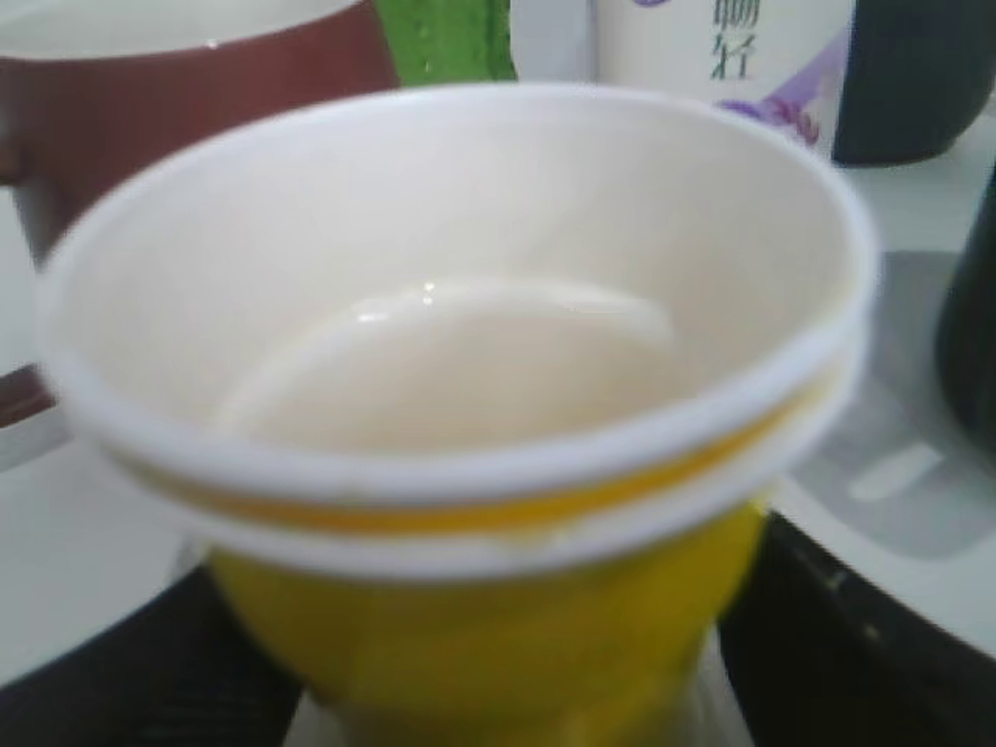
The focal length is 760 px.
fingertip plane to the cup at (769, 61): 7.3 cm
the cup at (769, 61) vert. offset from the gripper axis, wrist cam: Up: 7.4 cm
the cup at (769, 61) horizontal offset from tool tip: Right: 5.3 cm
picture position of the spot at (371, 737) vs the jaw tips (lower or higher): Lower
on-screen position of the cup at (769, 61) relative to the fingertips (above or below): Above
